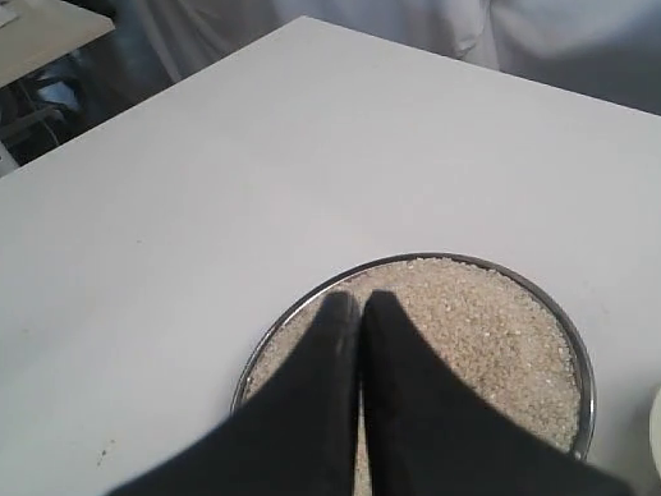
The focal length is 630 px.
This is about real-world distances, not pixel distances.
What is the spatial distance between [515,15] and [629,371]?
2.420 feet

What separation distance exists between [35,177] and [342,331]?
0.89 m

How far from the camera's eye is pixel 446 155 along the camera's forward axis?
0.65 metres

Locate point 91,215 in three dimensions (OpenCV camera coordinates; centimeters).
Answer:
(-28.6, -4.0, 76.9)

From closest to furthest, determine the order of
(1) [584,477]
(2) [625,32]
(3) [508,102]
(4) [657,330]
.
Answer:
(1) [584,477]
(4) [657,330]
(3) [508,102]
(2) [625,32]

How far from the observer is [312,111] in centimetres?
80.6

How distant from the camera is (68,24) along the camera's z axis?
5.219ft

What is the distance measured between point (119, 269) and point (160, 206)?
100mm

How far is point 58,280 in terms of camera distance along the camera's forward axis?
0.69m

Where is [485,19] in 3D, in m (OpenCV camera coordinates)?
(0.259, -0.383, 1.027)

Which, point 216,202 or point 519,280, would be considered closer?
point 519,280

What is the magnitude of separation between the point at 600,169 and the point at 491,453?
0.56m

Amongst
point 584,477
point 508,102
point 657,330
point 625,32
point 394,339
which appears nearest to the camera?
point 584,477

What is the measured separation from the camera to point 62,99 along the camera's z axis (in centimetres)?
350.1

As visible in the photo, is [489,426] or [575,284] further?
[575,284]

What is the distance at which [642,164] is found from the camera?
554mm

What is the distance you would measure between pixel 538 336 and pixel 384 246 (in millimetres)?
191

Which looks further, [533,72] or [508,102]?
[533,72]

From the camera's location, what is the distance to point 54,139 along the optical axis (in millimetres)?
3183

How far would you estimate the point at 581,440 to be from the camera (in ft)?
1.17

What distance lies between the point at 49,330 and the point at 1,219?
27.4 centimetres

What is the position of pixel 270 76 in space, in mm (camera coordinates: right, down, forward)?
(-89, -255, 923)

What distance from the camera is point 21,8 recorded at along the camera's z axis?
184.5cm
